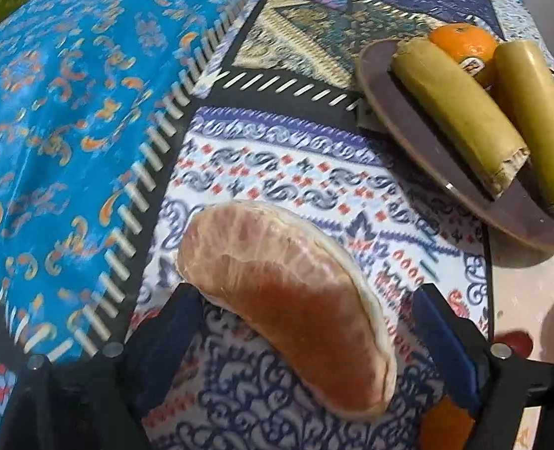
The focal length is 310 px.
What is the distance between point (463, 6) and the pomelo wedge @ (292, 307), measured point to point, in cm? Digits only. 40.1
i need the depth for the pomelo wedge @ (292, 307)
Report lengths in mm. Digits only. 98
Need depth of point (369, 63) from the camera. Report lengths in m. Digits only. 0.159
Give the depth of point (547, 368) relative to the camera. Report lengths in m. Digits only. 0.051
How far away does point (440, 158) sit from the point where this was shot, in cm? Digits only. 14.4
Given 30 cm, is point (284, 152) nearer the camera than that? Yes.
